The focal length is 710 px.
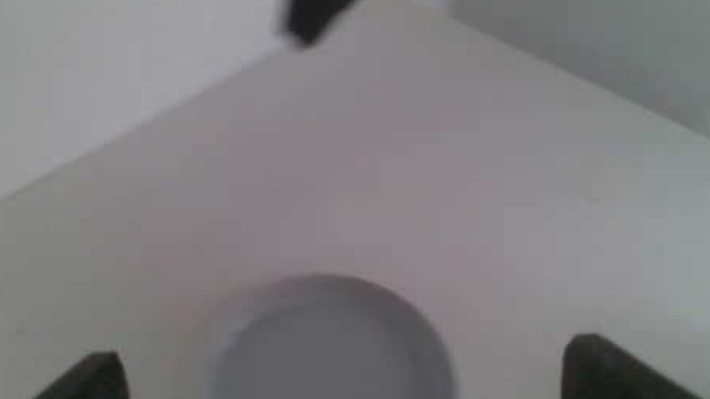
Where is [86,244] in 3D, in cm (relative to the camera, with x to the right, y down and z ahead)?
(-23.7, 4.0, 62.1)

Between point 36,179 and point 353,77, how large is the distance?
1.160ft

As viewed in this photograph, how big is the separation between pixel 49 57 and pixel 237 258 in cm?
23.9

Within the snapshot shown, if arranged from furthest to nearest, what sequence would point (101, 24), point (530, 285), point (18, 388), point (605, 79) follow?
1. point (605, 79)
2. point (101, 24)
3. point (530, 285)
4. point (18, 388)

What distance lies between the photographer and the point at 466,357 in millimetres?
539

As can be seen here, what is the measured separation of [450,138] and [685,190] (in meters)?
0.225

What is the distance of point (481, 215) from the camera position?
2.135ft

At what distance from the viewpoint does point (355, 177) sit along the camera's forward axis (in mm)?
690

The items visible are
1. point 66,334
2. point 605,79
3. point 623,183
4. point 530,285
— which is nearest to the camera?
point 66,334

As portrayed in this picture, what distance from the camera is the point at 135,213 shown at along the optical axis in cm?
65.0

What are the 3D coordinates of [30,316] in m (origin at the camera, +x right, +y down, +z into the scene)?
(-0.260, 0.094, 0.563)

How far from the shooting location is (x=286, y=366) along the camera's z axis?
0.527 meters

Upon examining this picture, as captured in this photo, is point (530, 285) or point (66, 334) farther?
point (530, 285)

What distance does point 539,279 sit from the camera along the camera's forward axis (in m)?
0.595

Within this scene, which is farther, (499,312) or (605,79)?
(605,79)

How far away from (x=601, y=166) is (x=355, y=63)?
0.303 meters

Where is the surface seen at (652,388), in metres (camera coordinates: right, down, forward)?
(0.039, 0.025, 0.095)

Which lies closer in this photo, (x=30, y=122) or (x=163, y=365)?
(x=163, y=365)

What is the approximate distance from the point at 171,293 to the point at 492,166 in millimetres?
330

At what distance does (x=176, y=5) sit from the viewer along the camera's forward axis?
679 millimetres

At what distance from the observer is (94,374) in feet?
0.333

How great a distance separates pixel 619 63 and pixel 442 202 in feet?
1.225

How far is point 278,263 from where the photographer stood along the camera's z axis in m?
0.608
